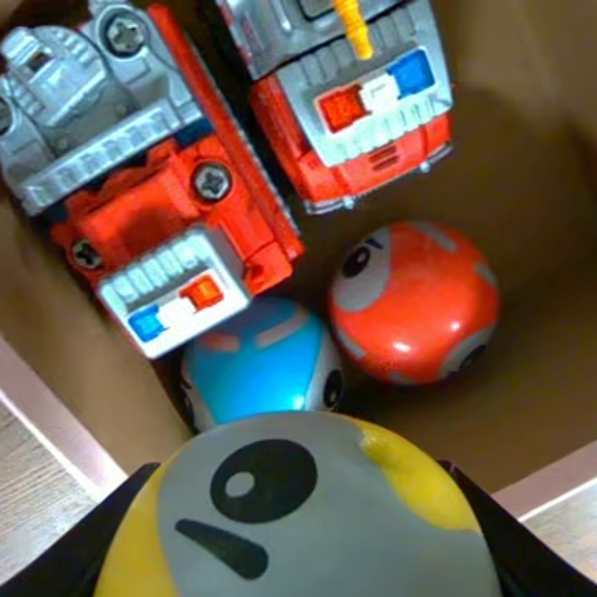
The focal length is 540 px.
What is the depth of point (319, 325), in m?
0.19
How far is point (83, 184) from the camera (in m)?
0.14
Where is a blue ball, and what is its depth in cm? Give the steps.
Pixel: (261, 365)
Opposite edges: (183, 371), (336, 347)
Size in the image = sqrt((336 - 183)**2 + (371 - 347)**2) = 155 px
True size ~ 5.3 cm
Distance = focal length * true size / size in the image = 540 * 5.3 / 155 = 18.5 cm
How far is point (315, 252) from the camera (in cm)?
21.8
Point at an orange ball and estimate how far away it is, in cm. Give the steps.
Pixel: (417, 291)
Opposite edges: (341, 339), (487, 265)
Size in the image = sqrt((487 - 341)**2 + (339 - 265)**2) = 164 px
True size ~ 5.5 cm
Distance = focal length * true size / size in the image = 540 * 5.5 / 164 = 18.1 cm
